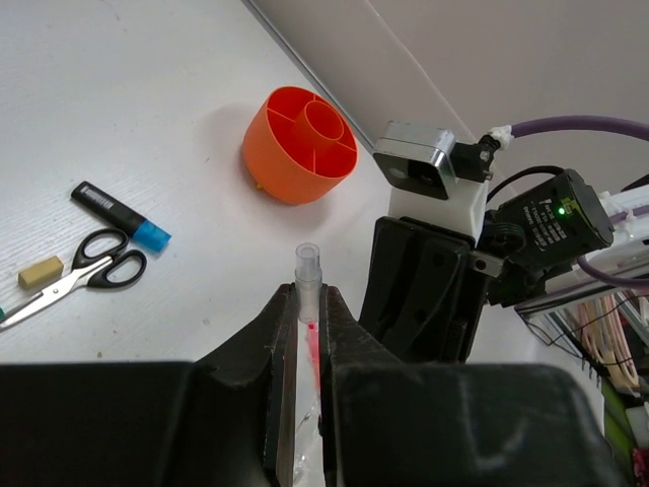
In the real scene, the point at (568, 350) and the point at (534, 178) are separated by 44.5 centimetres, point to point.
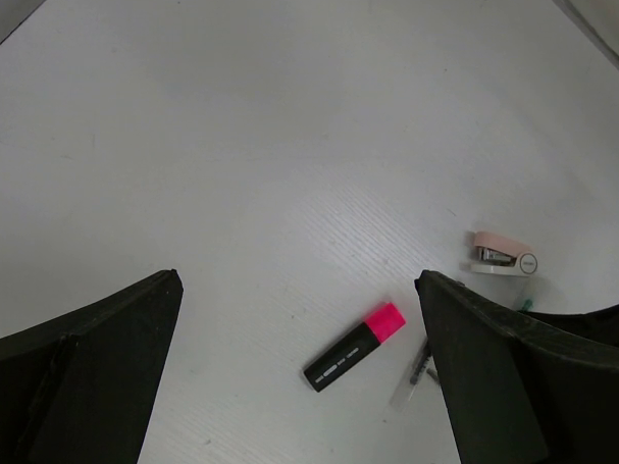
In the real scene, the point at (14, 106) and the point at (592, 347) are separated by 39.8 centimetres, point to point.
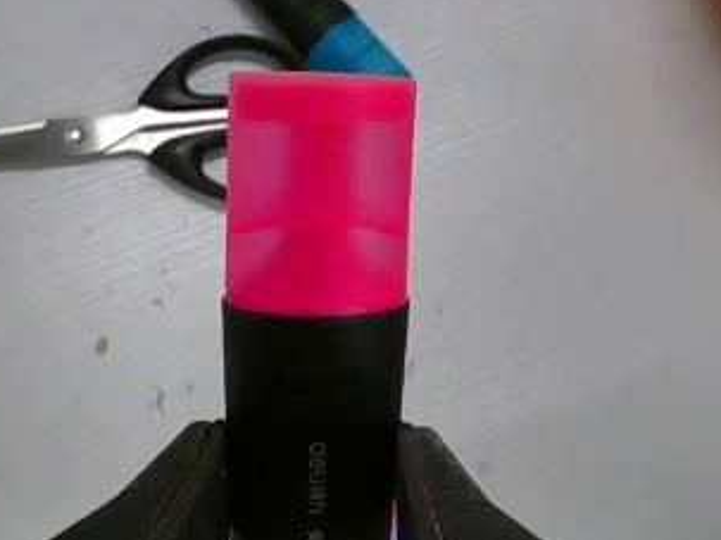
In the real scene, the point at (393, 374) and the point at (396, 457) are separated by 1.2 centimetres, point to point.
